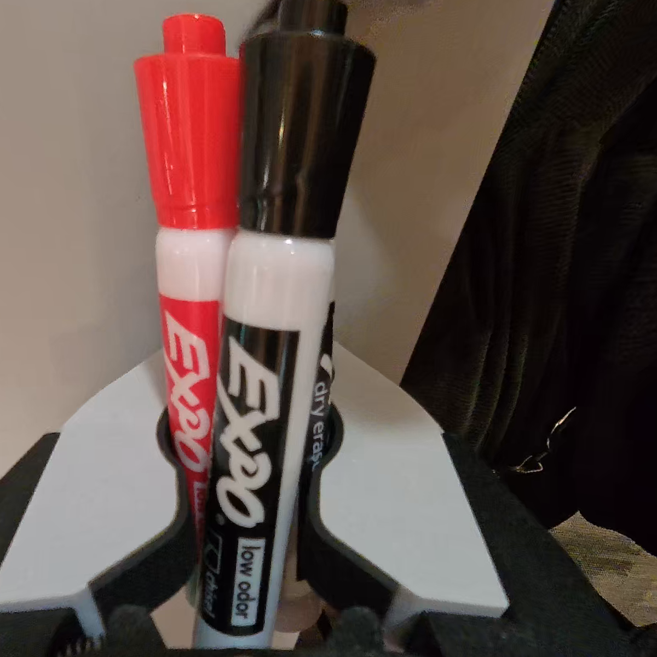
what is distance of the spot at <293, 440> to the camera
7.3 cm
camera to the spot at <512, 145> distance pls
26.1 cm
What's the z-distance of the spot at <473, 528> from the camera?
7.5 cm
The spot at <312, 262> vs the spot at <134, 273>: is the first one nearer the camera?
Yes
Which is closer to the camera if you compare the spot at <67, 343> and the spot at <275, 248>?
The spot at <275, 248>
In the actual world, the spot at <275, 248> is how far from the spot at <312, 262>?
0.6 cm
